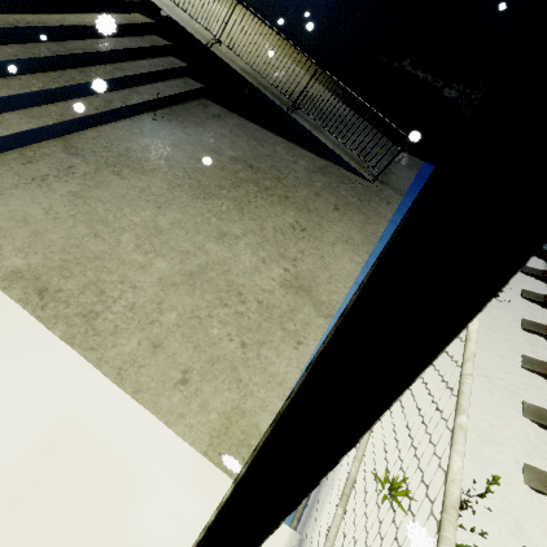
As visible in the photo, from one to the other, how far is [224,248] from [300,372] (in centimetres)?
176

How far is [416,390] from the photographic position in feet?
14.6

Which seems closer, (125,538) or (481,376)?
(125,538)

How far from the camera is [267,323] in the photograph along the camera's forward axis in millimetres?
4375

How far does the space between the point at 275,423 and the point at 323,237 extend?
16.0 ft

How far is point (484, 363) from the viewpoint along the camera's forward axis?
507cm

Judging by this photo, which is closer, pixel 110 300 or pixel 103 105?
pixel 110 300

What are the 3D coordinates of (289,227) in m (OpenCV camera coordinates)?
(0.21, -0.67, 5.79)

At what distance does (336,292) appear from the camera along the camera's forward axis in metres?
5.11

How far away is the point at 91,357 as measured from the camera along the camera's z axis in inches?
135

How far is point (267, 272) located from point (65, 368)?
8.10ft

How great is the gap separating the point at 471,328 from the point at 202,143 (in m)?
5.87

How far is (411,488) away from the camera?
3.67 metres

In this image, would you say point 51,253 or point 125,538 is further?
point 51,253

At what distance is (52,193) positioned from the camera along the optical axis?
466 cm

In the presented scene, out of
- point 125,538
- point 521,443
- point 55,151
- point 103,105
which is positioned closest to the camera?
point 125,538

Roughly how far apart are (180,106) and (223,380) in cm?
581

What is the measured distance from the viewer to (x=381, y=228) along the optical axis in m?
6.61

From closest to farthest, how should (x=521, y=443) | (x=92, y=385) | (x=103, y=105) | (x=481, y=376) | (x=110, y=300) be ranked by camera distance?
(x=92, y=385) < (x=110, y=300) < (x=521, y=443) < (x=481, y=376) < (x=103, y=105)

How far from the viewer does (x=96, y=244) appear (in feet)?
14.2

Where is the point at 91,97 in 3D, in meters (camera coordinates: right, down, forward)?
(-2.94, -2.84, 6.19)

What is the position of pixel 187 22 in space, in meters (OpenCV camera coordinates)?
(-1.78, -5.19, 7.93)

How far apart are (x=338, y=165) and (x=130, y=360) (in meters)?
5.69
